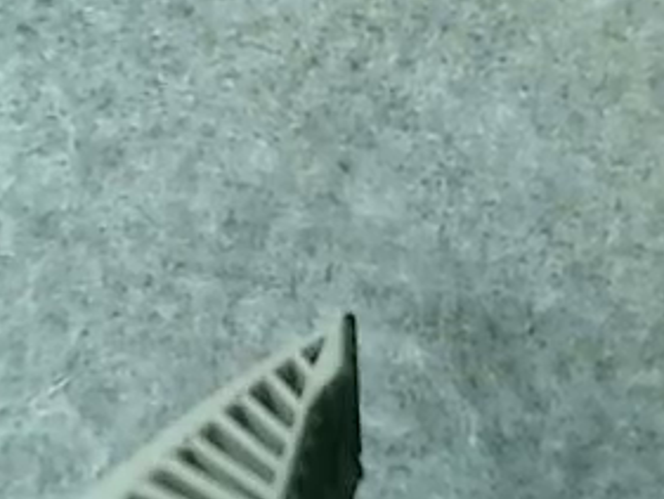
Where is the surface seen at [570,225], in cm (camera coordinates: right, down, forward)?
(3.7, -0.4, 16.6)

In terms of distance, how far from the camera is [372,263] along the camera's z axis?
0.544ft

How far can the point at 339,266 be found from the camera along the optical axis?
0.166 m

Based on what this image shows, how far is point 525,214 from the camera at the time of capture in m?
0.167

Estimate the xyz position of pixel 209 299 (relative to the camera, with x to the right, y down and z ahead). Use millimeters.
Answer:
(-18, 7, 165)

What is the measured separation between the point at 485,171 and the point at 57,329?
6.8 centimetres

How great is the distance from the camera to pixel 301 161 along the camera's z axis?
16.8cm

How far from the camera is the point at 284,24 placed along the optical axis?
0.172 meters

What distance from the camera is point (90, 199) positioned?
168 millimetres

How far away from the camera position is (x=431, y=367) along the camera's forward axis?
0.163m

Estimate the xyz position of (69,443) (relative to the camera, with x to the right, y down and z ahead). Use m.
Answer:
(-0.037, 0.027, 0.162)

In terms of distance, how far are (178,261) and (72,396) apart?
0.078 feet

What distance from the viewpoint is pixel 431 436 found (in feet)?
0.531

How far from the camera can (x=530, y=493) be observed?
160 millimetres

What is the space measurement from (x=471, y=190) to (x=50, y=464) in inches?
2.86

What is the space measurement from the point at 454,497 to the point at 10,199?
0.261 feet

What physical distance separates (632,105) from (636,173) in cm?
1.1
